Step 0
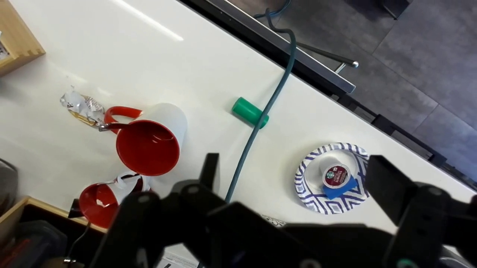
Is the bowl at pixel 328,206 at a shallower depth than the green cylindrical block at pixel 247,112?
No.
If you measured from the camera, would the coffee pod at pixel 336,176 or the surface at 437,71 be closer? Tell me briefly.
The coffee pod at pixel 336,176, I think.
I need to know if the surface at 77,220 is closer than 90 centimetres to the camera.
Yes.
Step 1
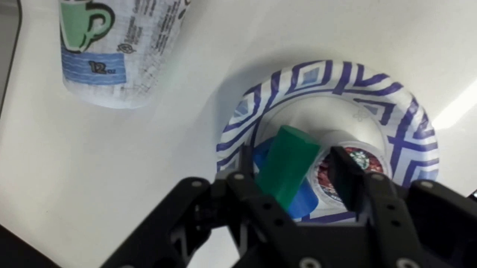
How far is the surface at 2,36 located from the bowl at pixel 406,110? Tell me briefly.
That's roughly 32.7 centimetres.
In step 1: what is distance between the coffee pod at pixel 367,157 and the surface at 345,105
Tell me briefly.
Just about 5.2 centimetres.
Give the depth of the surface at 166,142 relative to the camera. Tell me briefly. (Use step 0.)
It's about 47.6 centimetres away.
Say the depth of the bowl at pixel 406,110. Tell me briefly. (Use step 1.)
The bowl at pixel 406,110 sits about 17.8 centimetres away.
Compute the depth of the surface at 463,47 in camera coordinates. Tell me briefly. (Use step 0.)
It's roughly 134.5 centimetres from the lens.
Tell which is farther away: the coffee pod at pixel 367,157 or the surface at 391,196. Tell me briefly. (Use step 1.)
The coffee pod at pixel 367,157 is farther.
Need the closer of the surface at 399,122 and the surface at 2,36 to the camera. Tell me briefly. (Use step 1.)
The closer one is the surface at 399,122.
